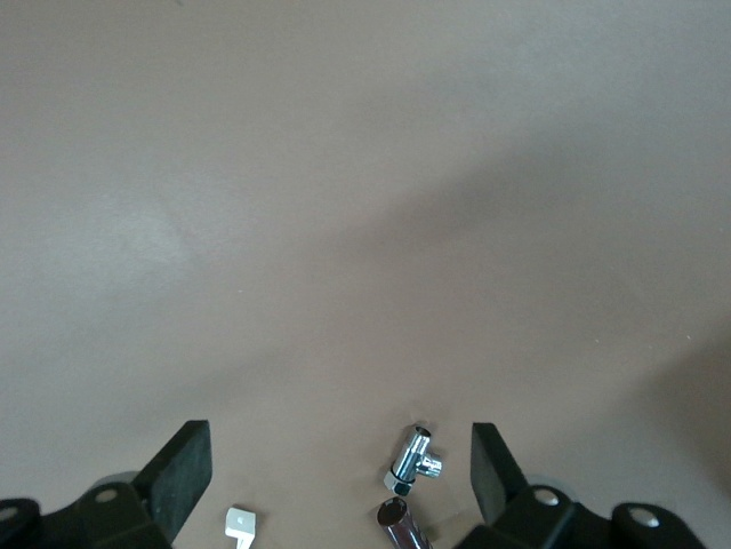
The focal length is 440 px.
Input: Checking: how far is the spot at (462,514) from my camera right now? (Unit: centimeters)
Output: From where the picture was taken, the spot at (462,514) is about 42.0 centimetres away.
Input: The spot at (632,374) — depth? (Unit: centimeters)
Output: The depth of the spot at (632,374) is 39.6 centimetres.
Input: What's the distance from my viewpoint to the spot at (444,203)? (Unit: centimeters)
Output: The image puts the spot at (444,203) at a depth of 34.4 centimetres.
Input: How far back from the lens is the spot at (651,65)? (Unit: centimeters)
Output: The estimated depth of the spot at (651,65) from the camera is 33.1 centimetres.
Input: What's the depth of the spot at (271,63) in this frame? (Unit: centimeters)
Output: Measured from the camera, the spot at (271,63) is 31.0 centimetres away.
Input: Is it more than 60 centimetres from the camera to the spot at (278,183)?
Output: No.
